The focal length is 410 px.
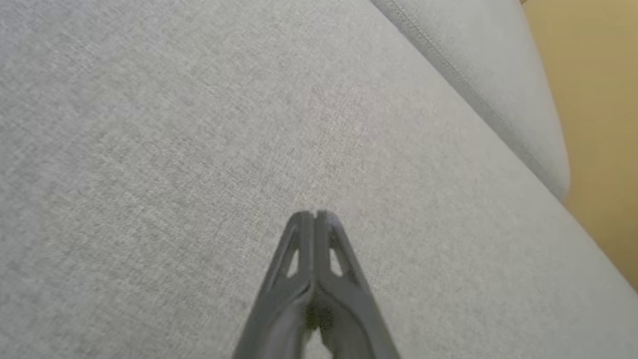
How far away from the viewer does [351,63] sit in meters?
0.275

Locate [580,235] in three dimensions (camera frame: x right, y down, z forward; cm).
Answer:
(29.0, 6.3, 45.2)

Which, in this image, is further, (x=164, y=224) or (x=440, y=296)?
(x=440, y=296)

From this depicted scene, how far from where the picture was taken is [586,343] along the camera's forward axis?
305 mm

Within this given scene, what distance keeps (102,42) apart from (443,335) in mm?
205

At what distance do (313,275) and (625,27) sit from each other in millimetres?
1209

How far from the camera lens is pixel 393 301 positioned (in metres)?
0.194

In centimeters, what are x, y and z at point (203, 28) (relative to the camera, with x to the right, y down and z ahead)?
(-5.6, -7.3, 19.8)

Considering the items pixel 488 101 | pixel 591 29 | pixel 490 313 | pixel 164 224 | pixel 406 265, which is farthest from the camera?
pixel 591 29

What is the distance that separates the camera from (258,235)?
0.164m

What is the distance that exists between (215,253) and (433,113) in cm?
23.3

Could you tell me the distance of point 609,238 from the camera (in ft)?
2.236

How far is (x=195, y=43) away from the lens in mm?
190

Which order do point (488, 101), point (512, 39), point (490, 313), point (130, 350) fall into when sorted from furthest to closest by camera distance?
point (512, 39)
point (488, 101)
point (490, 313)
point (130, 350)

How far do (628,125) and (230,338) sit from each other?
2.935 feet

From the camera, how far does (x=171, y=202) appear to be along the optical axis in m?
0.147

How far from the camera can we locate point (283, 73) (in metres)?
0.220

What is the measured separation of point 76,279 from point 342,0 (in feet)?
0.942

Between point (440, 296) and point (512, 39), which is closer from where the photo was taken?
point (440, 296)

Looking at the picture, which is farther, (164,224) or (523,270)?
(523,270)

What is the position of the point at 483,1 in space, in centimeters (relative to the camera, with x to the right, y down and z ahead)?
(30.0, -32.7, 75.3)

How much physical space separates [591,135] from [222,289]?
2.967ft

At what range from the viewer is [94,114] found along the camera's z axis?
0.470ft
